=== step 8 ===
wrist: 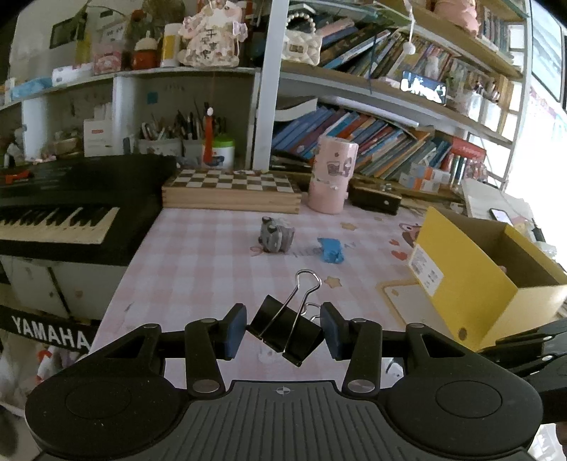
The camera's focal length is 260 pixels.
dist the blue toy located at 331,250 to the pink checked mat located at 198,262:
8 inches
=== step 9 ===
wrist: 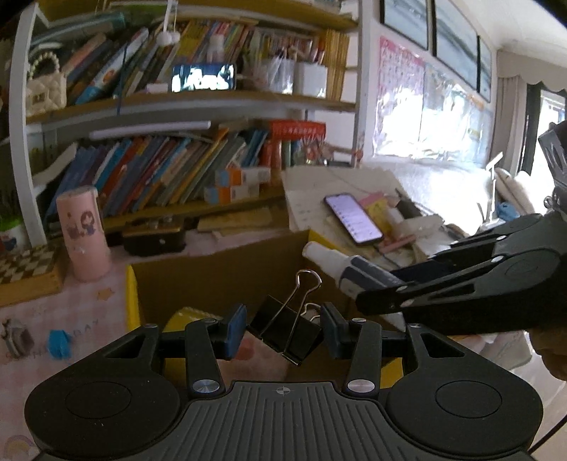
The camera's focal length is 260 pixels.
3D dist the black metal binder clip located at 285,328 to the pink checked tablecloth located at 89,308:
15 inches
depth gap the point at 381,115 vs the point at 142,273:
37 inches
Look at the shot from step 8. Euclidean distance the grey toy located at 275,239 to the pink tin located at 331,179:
9 inches
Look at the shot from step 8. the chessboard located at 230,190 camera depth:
20 inches
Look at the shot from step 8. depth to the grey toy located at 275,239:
16 inches
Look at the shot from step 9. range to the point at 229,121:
28 inches
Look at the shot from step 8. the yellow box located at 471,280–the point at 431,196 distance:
23 inches
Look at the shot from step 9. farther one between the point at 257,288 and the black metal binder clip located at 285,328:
The point at 257,288
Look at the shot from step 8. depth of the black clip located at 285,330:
5 inches
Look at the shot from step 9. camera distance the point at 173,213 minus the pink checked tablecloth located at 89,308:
11 inches
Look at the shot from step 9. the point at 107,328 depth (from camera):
12 inches
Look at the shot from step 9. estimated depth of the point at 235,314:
4 inches
